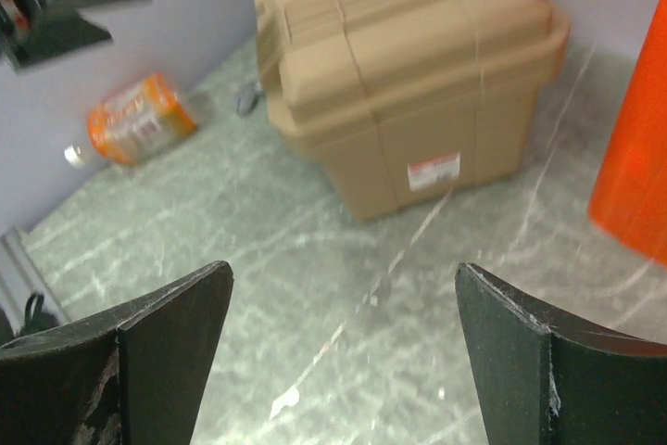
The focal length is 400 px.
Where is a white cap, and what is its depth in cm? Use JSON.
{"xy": [78, 157], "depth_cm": 60.9}
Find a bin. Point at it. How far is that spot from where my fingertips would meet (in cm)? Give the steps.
Where the fingertips would meet: at (343, 271), depth ≈ 14.9 cm
Bin: at (402, 81), depth ≈ 30.4 cm
Ahead = object depth - fingertip depth = 30.4 - 14.9 = 15.5 cm
Right of the fingertips ≈ 3.8 cm
Down from the fingertips ≈ -12.4 cm
Distance = sqrt(ahead^2 + right^2 + down^2) = sqrt(15.5^2 + 3.8^2 + (-12.4)^2) = 20.2 cm
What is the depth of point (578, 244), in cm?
40.6
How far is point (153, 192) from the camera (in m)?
0.59
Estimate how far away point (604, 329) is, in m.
0.09
